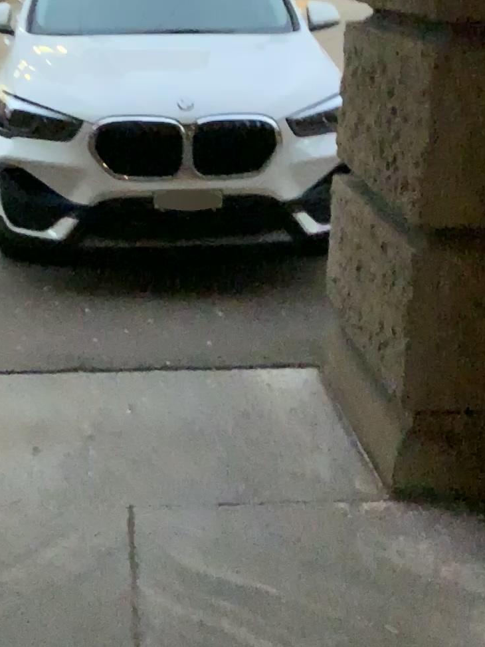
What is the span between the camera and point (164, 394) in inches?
146

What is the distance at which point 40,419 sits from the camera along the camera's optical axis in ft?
11.4

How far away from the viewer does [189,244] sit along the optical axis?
4960 millimetres

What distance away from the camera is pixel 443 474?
300cm

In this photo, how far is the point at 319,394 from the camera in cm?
372

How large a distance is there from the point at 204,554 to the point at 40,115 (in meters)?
2.66

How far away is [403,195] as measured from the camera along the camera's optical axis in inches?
112

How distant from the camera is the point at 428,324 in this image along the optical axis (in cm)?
284

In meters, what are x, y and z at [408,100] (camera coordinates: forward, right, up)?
(2.81, 0.44, 0.59)

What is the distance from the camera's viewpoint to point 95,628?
2376 millimetres

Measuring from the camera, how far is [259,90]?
4.76 m

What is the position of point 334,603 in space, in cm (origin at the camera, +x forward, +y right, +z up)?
(251, 21, -66)

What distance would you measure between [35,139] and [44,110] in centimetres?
14

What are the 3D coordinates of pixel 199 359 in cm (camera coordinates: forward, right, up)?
(405, -16, -14)
